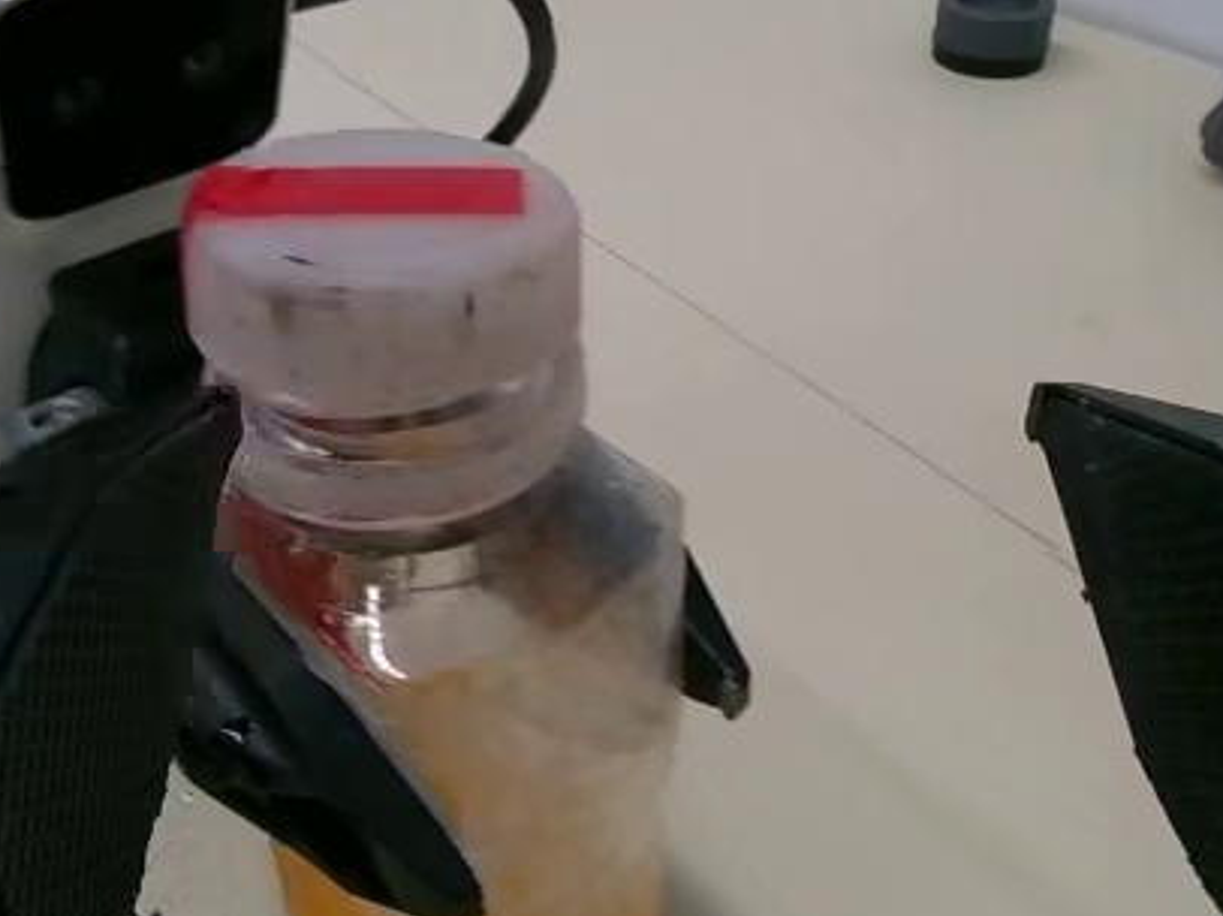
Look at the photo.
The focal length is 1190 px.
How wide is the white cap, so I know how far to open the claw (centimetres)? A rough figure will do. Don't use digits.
four centimetres
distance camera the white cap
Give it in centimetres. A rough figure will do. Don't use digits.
ten centimetres
